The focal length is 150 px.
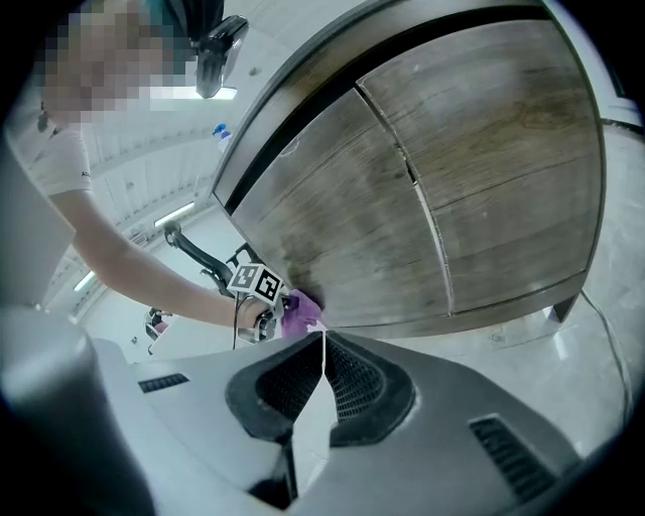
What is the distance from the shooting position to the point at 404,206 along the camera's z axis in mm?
197

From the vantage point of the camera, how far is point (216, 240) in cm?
421.3

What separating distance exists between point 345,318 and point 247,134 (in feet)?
1.59

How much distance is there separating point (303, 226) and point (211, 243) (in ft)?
16.94

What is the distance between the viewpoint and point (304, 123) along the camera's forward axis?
175mm

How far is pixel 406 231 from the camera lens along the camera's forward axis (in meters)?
0.22

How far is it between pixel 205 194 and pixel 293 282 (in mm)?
4782

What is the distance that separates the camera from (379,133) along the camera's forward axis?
0.506 ft

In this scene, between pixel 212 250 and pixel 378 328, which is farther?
pixel 212 250

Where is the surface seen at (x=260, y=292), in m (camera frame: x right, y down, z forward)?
(-0.123, 0.069, 0.279)

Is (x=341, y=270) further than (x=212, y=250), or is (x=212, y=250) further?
(x=212, y=250)

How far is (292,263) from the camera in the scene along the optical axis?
35.9 centimetres

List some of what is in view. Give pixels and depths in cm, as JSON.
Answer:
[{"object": "cloth", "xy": [299, 310], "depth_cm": 40.2}]

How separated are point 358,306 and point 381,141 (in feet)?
1.12

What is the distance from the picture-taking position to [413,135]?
0.14m

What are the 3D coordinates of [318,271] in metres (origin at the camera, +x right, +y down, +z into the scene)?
(-0.011, 0.033, 0.342)

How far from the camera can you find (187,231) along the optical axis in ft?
11.88

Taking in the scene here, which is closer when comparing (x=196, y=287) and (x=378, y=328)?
(x=196, y=287)
